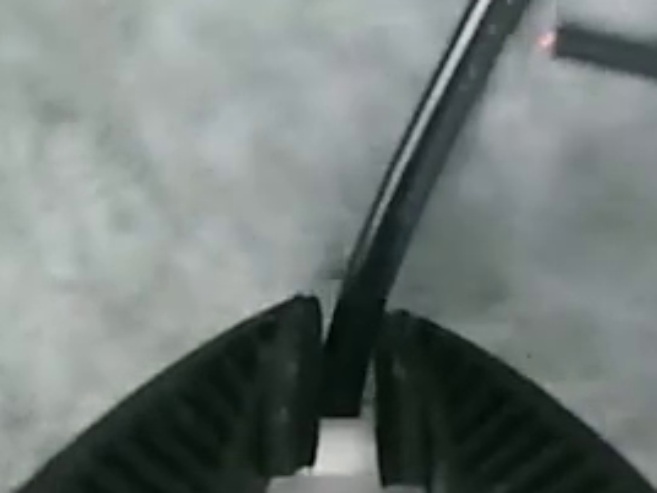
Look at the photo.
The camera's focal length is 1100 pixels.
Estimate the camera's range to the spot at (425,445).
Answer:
Roughly 11.1 cm.
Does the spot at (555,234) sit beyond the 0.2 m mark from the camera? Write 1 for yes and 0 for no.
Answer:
0
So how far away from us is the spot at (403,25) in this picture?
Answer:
Roughly 10.6 cm.
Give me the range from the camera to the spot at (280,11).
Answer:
Roughly 10.7 cm.
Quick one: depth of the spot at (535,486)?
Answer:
Roughly 9.8 cm.
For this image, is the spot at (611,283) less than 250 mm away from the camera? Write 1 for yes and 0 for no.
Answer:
1
